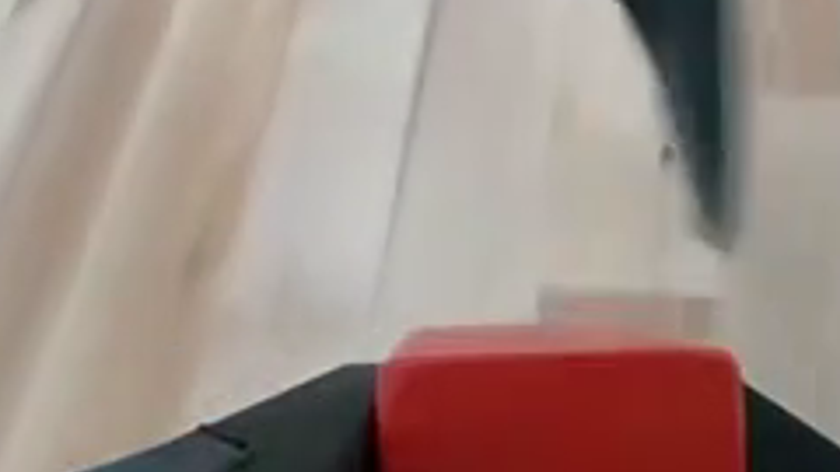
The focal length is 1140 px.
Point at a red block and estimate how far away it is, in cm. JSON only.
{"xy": [561, 435], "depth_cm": 8.1}
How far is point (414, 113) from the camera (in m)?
0.348
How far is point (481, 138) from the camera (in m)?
0.339
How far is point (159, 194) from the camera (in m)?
0.339
